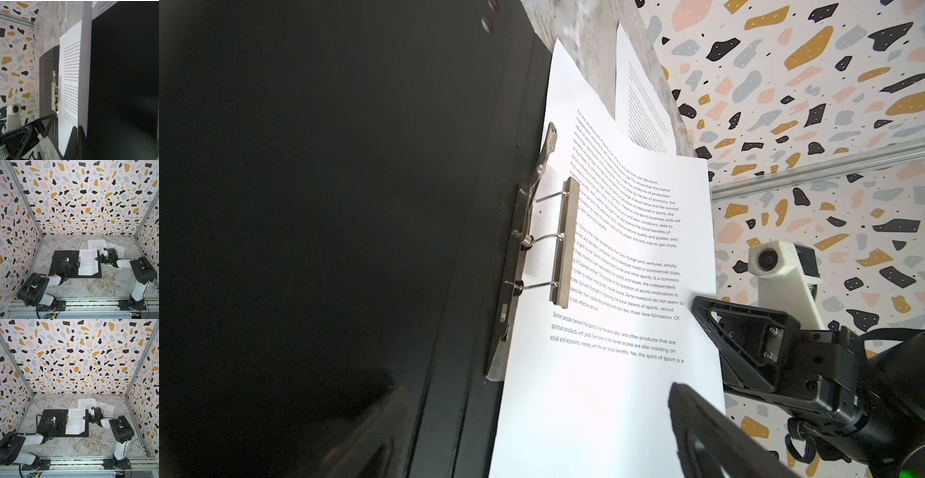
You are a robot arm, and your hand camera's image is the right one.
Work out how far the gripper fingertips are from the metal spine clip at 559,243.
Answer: 0.074 meters away.
